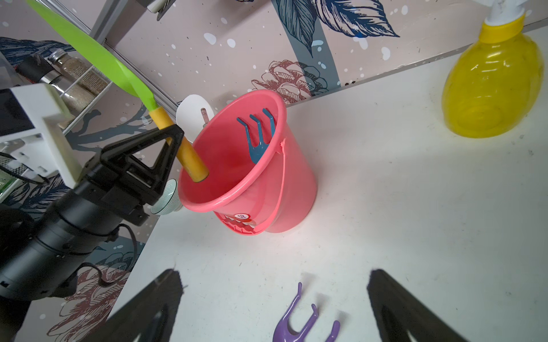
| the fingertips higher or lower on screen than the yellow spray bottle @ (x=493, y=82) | lower |
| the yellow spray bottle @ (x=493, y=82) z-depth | 220 mm |
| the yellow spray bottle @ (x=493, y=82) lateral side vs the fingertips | right |
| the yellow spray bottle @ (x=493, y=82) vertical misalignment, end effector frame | up by 73 mm |
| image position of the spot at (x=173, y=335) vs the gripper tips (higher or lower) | lower |
